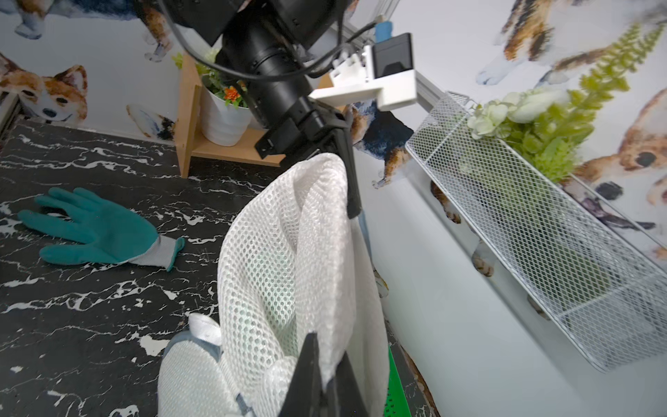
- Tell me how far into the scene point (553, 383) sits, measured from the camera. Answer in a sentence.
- It's 38.7 cm away.
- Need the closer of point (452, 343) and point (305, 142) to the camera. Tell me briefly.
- Going with point (305, 142).
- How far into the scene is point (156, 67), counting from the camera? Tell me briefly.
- Estimated at 55.0 cm.
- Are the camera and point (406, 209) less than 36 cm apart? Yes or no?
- no
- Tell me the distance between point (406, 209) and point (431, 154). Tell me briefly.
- Just about 21.4 cm.
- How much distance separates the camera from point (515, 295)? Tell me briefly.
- Depth: 43.0 cm.
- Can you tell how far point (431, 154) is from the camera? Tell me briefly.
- Somewhere near 41.3 cm.
